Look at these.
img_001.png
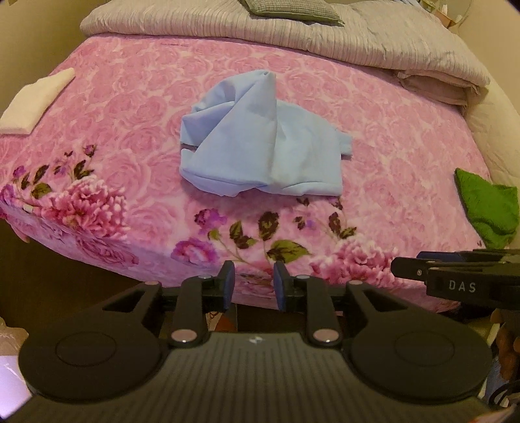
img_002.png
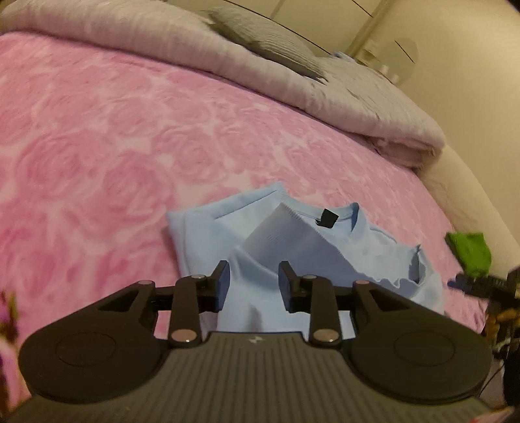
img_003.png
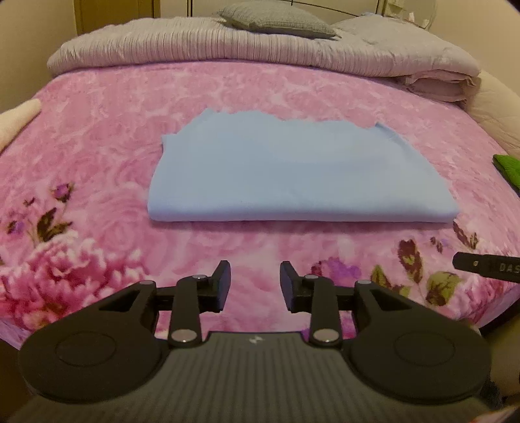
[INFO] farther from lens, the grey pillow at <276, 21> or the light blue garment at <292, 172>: The grey pillow
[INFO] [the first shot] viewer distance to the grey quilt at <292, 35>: 74.4cm
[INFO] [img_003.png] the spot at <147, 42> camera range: 63.8cm
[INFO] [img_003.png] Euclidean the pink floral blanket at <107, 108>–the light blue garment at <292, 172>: 48.7cm
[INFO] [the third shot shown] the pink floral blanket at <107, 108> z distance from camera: 47.9cm
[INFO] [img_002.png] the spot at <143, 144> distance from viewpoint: 30.8cm
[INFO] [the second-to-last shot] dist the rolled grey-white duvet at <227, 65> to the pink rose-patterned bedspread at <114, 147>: 44.9cm
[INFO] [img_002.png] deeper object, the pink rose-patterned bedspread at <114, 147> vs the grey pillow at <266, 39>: The grey pillow
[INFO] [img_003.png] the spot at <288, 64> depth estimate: 74.1cm
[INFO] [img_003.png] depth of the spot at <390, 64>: 70.7cm
